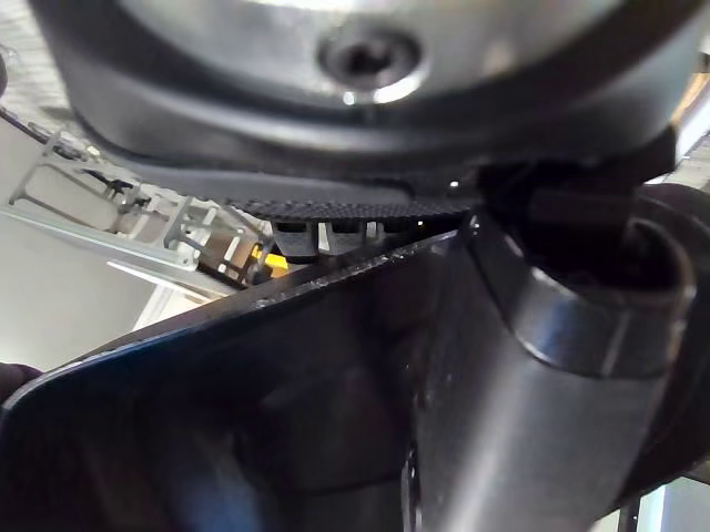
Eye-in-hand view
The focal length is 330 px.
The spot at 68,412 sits 10.2cm from the camera.
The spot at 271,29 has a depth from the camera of 4.0cm.
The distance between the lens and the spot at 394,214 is 6.9cm.
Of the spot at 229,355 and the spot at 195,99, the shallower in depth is the spot at 195,99.
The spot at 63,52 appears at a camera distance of 4.3cm.
